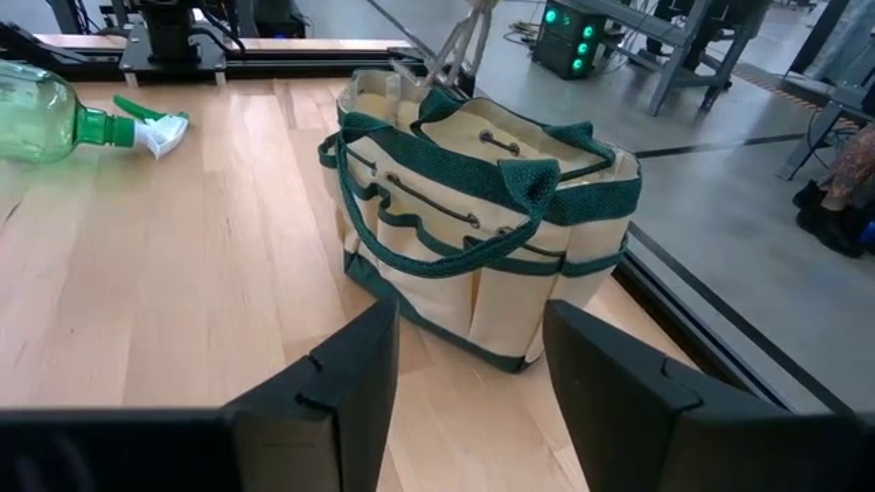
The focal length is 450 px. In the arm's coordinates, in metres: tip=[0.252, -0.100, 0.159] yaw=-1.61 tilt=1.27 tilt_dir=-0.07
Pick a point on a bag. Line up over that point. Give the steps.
Bag: pixel (470, 246)
Where the gripper would land: below the image
Gap right in the image ≈ 0.015 m
Gap up in the image ≈ 0.121 m
Image right, in the arm's axes = (cos(yaw), sin(yaw)) = (cos(-1.61), sin(-1.61)) = (-0.039, -0.999)
Image up, in the arm's axes = (-sin(yaw), cos(yaw)) = (0.999, -0.039)
Move = gap right × image right + gap up × image up = 0.015 × (-0.039, -0.999) + 0.121 × (0.999, -0.039) = (0.120, -0.020) m
Target = tip + move = (0.252, -0.100) + (0.120, -0.020) = (0.372, -0.120) m
Distance to move = √(0.120² + (-0.020)²) = 0.122 m
Lined up already (within 0.02 m)? 0.122 ≥ 0.02, so no
